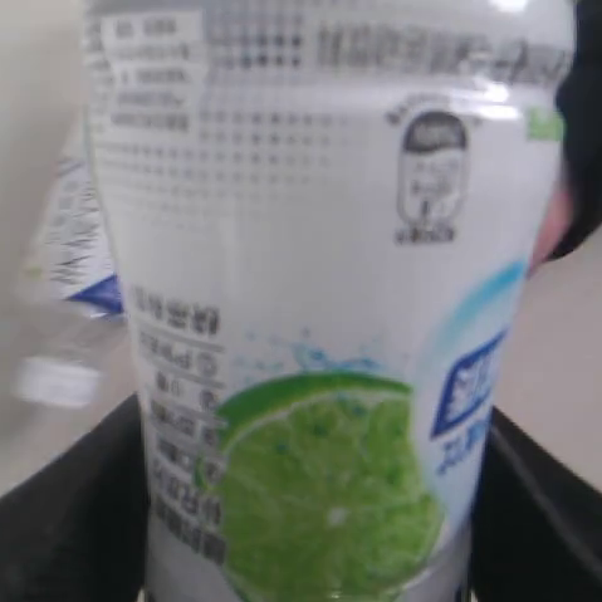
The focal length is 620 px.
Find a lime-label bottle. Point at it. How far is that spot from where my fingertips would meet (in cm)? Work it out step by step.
Where the fingertips would meet: pixel (318, 438), depth ≈ 12.0 cm
Lime-label bottle: pixel (324, 251), depth ≈ 6.7 cm
Ahead = object depth − fingertip depth = 6.7 − 12.0 = -5.3 cm
Right of the fingertips ≈ 0.0 cm
Down from the fingertips ≈ -3.4 cm
Total distance = √(ahead² + right² + down²) = √((-5.3)² + 0.0² + (-3.4)²) = 6.3 cm
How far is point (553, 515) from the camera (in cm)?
7.8
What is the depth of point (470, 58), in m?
0.06
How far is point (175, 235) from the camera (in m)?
0.07
